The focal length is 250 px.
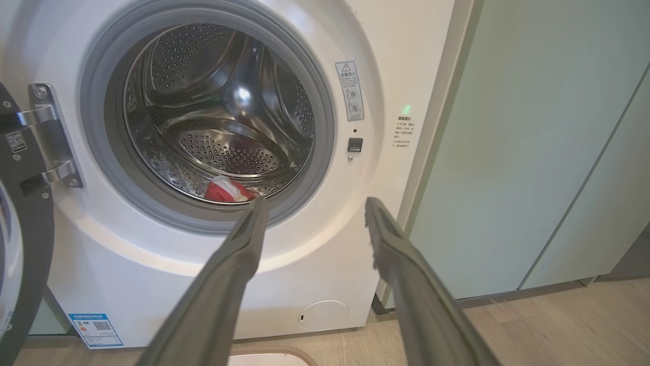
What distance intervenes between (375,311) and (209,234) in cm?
48.5

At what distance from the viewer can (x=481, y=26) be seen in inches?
12.67

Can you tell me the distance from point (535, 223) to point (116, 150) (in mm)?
800

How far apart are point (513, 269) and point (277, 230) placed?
606mm

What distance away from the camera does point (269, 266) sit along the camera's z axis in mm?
452

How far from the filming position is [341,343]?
0.578m

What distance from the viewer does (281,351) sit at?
417mm

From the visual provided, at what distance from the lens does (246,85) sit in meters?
0.611

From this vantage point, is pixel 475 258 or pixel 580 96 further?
pixel 475 258

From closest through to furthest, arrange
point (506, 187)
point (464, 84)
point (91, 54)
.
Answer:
point (91, 54)
point (464, 84)
point (506, 187)

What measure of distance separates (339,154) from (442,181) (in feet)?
0.631

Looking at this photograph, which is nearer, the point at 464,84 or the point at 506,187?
the point at 464,84

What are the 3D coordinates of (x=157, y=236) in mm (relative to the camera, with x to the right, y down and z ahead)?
(-267, 97, 396)

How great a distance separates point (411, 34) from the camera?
0.304m

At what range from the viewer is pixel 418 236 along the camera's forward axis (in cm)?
48.1

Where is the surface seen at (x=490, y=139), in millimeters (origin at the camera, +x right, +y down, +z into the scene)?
(278, -61, 410)

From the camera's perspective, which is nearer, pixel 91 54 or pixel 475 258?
pixel 91 54

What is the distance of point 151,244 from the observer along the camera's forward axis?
1.312ft

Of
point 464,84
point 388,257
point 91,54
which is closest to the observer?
point 388,257

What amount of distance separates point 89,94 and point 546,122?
0.680 meters

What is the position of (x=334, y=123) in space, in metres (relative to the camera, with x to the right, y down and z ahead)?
(0.015, -0.076, 0.362)

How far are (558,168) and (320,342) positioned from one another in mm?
630

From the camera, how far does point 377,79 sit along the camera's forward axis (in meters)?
0.325
